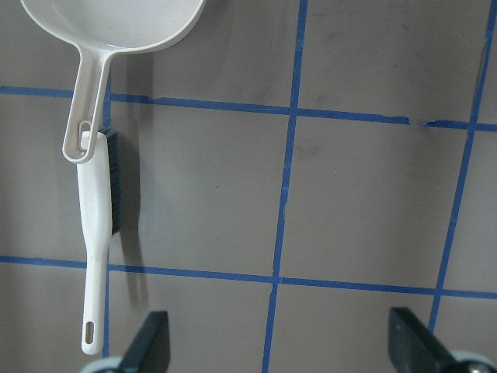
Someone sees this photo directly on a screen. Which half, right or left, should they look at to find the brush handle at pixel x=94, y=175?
left

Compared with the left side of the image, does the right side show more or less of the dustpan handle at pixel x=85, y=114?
less

